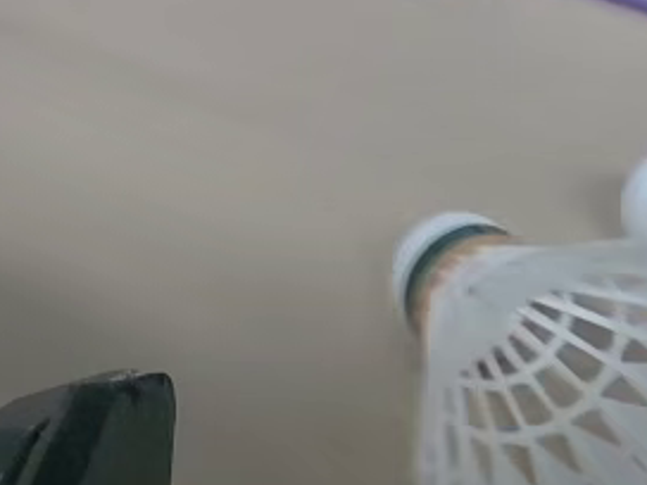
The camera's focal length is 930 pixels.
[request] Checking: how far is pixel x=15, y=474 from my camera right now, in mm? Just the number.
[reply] 69
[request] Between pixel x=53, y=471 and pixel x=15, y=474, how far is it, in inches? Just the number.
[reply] 0.1
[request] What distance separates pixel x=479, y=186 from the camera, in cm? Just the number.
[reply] 20.9
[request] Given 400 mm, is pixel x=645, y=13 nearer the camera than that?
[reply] Yep.
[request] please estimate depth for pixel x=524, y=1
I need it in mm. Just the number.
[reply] 292
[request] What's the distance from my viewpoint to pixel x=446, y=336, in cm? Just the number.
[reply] 15.9
